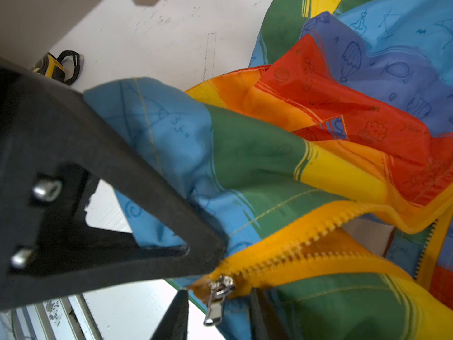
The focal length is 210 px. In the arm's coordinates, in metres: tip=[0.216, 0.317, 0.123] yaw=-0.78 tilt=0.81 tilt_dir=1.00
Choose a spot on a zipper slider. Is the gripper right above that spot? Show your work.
Zipper slider: at (222, 287)
Where the gripper would land: (215, 301)
Gap right in the picture ≈ 0.004 m
Gap up in the picture ≈ 0.006 m
Picture right, in the arm's axes = (cos(yaw), sin(yaw)) = (cos(-0.78), sin(-0.78)) = (0.711, -0.703)
Picture up, in the arm's axes = (-sin(yaw), cos(yaw)) = (0.703, 0.711)
Move = gap right * picture right + gap up * picture up = 0.004 * (0.711, -0.703) + 0.006 * (0.703, 0.711) = (0.007, 0.001) m
Target = tip + move = (0.216, 0.317) + (0.007, 0.001) = (0.223, 0.318) m
Distance to move = sqrt(0.007^2 + 0.001^2) = 0.007 m
Lined up (within 0.02 m)? 0.007 < 0.02, so yes
